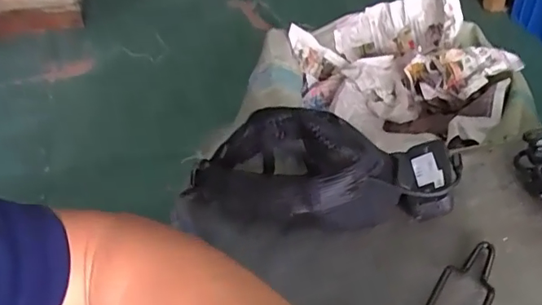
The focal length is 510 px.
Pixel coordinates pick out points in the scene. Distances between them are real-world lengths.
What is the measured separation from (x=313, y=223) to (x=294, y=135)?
0.346 feet

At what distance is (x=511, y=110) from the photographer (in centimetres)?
83.9

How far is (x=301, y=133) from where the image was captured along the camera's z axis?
1.878ft

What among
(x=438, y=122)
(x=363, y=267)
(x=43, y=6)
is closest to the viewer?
(x=363, y=267)

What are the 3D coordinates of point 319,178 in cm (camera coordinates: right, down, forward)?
(5.2, 2.7, 52.8)

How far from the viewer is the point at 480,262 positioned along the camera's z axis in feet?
1.624

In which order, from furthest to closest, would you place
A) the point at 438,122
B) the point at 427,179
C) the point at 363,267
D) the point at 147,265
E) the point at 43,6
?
the point at 43,6 > the point at 438,122 > the point at 427,179 > the point at 363,267 > the point at 147,265

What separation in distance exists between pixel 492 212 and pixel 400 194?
0.384 ft

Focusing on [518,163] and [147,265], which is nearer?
[147,265]

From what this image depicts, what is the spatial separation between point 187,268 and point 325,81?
799mm

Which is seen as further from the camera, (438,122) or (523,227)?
(438,122)

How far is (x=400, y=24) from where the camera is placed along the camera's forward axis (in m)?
1.158

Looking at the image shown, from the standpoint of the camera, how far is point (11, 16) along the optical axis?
100.99 inches

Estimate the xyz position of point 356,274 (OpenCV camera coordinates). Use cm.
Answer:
(8.8, 12.4, 50.6)

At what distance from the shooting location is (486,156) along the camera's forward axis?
2.074 feet

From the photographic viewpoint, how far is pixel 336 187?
1.744 ft

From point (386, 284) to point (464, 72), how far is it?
1.913 ft

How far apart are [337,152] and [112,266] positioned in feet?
1.015

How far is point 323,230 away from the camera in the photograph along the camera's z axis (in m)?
0.538

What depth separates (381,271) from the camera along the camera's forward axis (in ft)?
1.634

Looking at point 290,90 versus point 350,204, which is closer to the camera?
point 350,204

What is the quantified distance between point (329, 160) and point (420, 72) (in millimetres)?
497

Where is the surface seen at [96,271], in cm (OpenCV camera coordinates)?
(-9.1, 6.3, 27.7)
